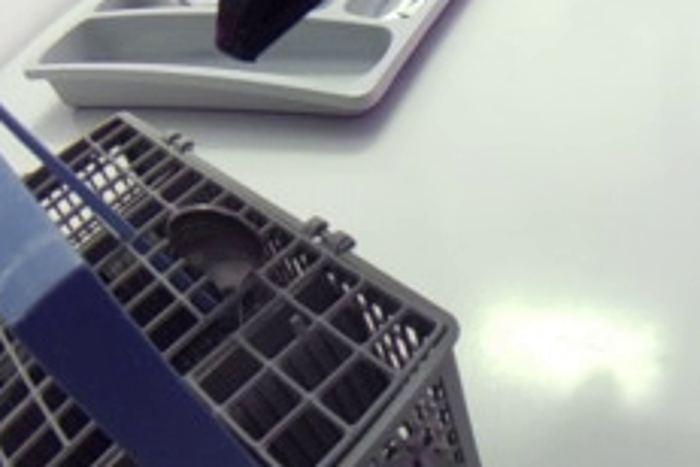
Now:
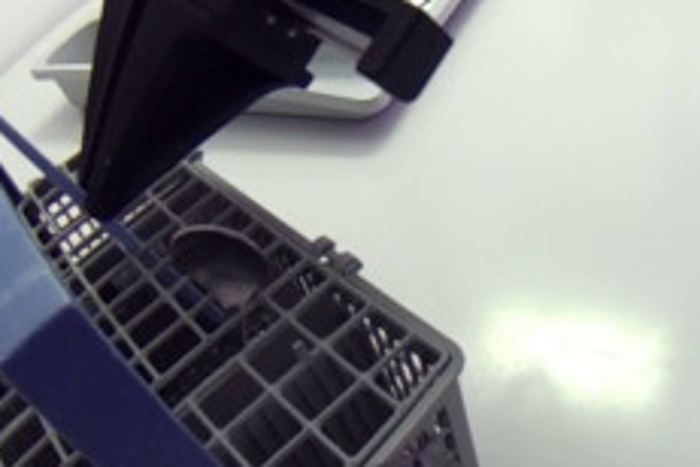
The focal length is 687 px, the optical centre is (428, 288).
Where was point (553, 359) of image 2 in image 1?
[545, 353]
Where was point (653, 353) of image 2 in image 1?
[644, 347]
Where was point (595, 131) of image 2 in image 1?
[587, 126]
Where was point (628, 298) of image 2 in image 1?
[621, 292]
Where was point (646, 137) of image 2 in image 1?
[639, 131]
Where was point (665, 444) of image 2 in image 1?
[657, 438]
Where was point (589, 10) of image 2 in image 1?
[581, 4]
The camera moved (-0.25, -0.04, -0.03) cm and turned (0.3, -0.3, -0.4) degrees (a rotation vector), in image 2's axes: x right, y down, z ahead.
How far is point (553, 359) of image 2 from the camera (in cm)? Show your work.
In image 1: (545, 353)
Lens distortion: small
Corrected for the turn = (545, 353) rotated by (-0.3, 0.3, 0.4) degrees = (548, 358)
Parallax in x = 548 - 553 = -5 px, too small to triangulate
Estimated depth ~ 31.4 cm
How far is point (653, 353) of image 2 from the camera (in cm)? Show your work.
In image 1: (644, 347)
Lens distortion: too large to triangulate
Estimated depth ~ 30.6 cm
